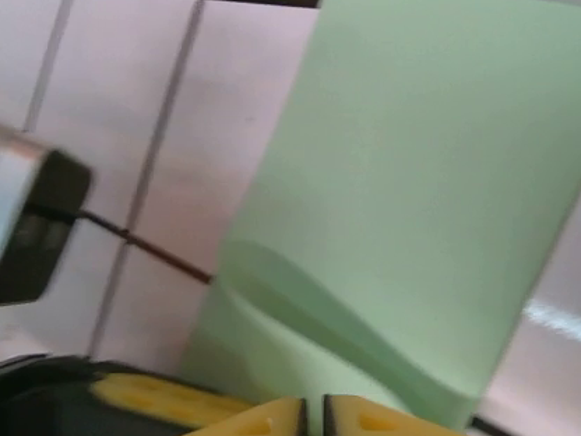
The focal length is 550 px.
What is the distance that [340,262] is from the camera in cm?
16.3

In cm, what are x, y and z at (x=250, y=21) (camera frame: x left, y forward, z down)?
(1.4, 19.8, -7.0)

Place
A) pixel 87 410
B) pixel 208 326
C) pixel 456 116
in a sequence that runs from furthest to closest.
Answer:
1. pixel 208 326
2. pixel 456 116
3. pixel 87 410

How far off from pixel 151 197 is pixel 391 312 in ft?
0.36

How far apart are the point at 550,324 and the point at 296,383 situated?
7.5cm

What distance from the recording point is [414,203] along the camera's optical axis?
15.1cm

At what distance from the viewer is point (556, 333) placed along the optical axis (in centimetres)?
12.5

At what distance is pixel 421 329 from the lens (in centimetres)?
14.5

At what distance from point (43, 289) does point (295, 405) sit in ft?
0.36

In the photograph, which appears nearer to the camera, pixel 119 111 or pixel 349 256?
pixel 349 256

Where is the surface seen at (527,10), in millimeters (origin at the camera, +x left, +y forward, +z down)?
(-61, 140, -53)

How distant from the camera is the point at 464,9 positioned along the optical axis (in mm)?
150

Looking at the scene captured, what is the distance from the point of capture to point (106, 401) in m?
0.13

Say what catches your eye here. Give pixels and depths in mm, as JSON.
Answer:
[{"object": "sheet", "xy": [444, 161], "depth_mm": 147}]

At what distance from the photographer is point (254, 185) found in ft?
0.61

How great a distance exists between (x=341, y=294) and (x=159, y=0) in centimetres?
15.0

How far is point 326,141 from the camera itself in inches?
6.75

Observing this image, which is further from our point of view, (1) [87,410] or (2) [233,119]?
(2) [233,119]
